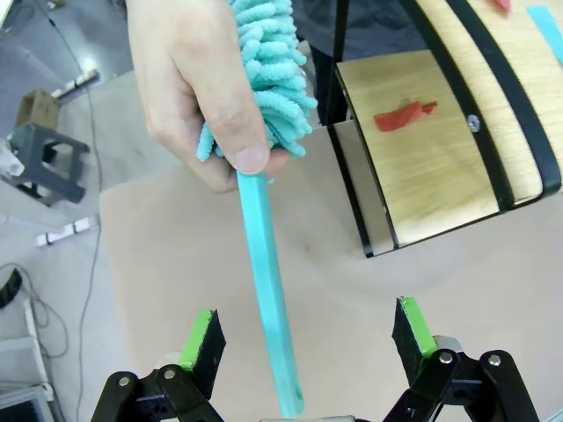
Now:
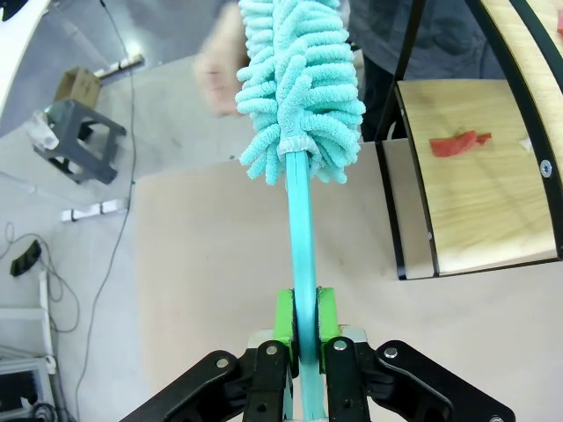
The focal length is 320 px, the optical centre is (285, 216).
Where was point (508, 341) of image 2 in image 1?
[486, 305]
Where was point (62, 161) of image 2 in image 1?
[30, 186]
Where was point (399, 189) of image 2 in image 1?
[356, 169]
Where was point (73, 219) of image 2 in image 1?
[48, 242]
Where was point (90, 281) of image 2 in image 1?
[73, 303]
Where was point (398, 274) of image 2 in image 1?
[364, 252]
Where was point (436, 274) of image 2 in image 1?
[396, 246]
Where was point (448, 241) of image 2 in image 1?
[405, 212]
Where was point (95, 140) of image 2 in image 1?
[60, 160]
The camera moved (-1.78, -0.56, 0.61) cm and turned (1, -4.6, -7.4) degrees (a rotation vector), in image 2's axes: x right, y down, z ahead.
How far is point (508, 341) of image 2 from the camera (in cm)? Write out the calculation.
Match in image 1: (486, 305)
Lens distortion: too large to triangulate
Depth by eye ≈ 36.7 cm
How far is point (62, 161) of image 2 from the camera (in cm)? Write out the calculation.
Match in image 1: (30, 186)
Lens distortion: too large to triangulate
Depth by eye ≈ 144.7 cm
